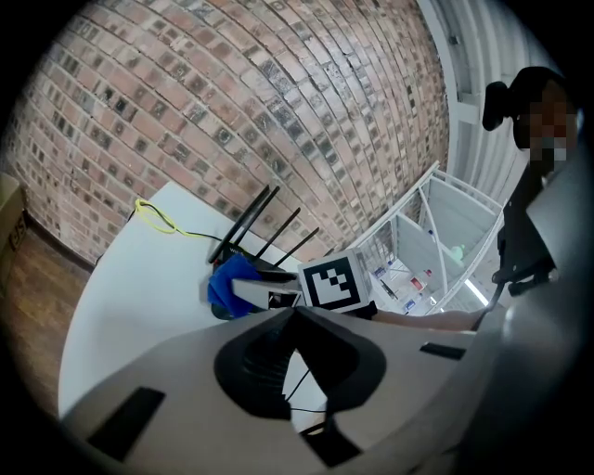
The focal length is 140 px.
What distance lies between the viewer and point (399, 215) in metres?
0.829

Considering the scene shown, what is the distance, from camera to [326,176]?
0.567 metres

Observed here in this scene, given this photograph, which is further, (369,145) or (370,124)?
(369,145)

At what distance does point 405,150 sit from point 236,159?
90.5cm

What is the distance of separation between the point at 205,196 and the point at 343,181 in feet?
1.922

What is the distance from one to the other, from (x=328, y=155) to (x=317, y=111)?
6.72 inches

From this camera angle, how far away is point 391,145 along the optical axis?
0.575 metres

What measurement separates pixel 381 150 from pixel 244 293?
2.701 feet

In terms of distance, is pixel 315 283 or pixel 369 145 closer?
pixel 315 283

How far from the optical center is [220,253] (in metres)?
0.293

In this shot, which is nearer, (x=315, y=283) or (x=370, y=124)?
(x=315, y=283)

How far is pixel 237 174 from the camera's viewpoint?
0.436 meters

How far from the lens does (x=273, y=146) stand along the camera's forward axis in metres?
0.422

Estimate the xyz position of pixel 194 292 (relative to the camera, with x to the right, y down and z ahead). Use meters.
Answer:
(-0.190, 0.107, 0.214)

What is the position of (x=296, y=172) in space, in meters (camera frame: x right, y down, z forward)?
(-0.001, -0.243, 0.509)

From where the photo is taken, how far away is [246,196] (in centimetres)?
49.4

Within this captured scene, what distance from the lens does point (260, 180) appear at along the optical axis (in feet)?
1.572
